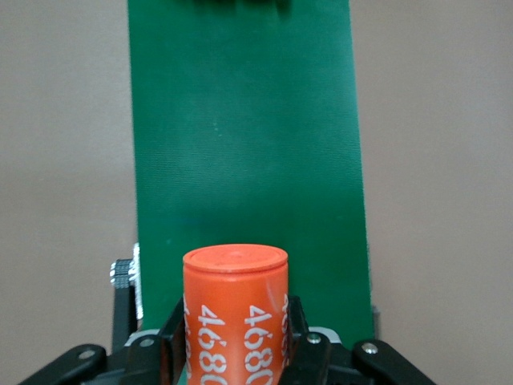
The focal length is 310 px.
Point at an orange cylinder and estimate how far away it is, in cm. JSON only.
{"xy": [235, 310], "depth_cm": 11.1}
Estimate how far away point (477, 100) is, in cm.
30.2
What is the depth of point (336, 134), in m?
0.210
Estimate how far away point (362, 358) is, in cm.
10.3
